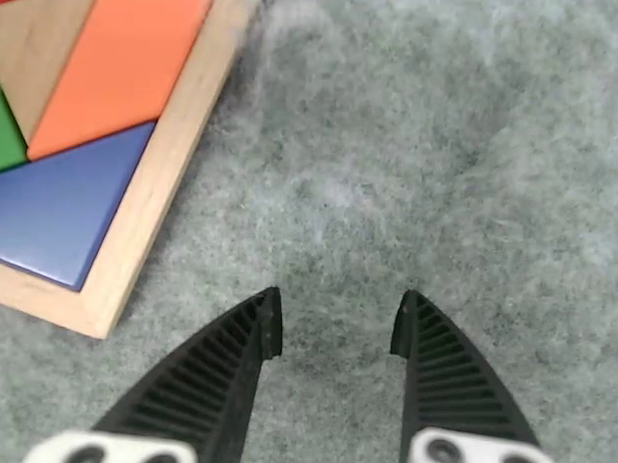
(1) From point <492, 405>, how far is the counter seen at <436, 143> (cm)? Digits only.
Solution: 8.2
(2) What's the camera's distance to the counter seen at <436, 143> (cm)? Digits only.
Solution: 14.0
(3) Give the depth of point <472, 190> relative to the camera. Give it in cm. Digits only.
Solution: 14.2
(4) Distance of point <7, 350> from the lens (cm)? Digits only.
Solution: 12.4
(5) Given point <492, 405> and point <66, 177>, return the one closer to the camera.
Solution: point <492, 405>
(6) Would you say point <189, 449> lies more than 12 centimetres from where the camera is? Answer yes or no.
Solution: No
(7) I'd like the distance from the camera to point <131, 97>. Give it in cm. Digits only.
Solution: 11.6
